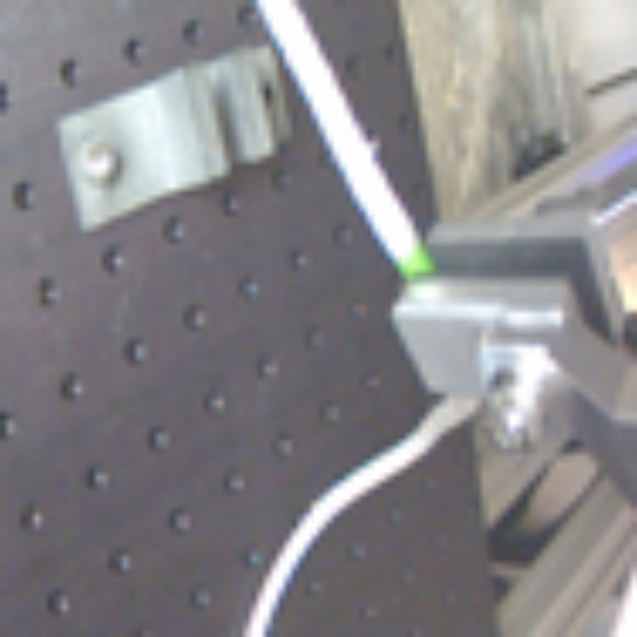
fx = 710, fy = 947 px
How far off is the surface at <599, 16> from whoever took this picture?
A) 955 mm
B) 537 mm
A
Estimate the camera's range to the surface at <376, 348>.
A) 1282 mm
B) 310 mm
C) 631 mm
B
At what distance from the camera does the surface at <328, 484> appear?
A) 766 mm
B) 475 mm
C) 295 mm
C
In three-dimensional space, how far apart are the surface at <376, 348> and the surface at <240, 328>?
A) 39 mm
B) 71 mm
B
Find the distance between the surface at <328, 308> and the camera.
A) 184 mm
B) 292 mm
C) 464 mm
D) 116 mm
B
